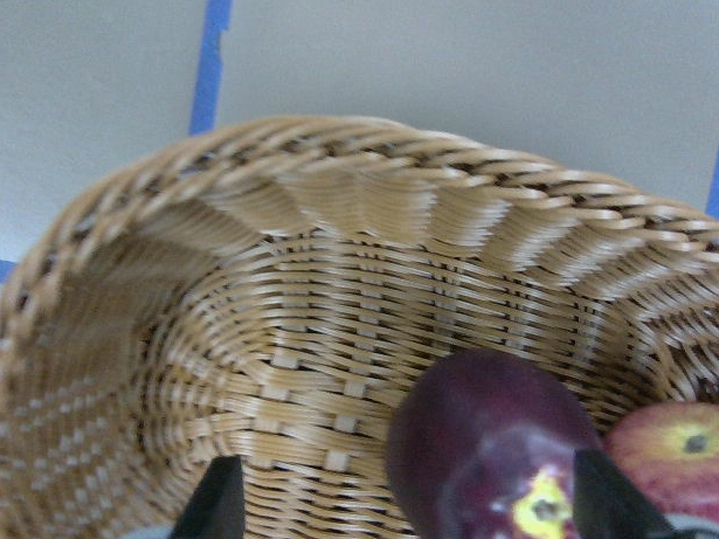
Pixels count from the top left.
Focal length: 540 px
- What's the distance from my viewpoint to point (583, 142) in centimetres?
- 24.3 cm
- If I drew a straight line from point (377, 265) to point (131, 140), how long would it be in centimetres?
- 11.7 cm
- Depth reading at point (388, 147) in centimetres?
- 16.7 cm
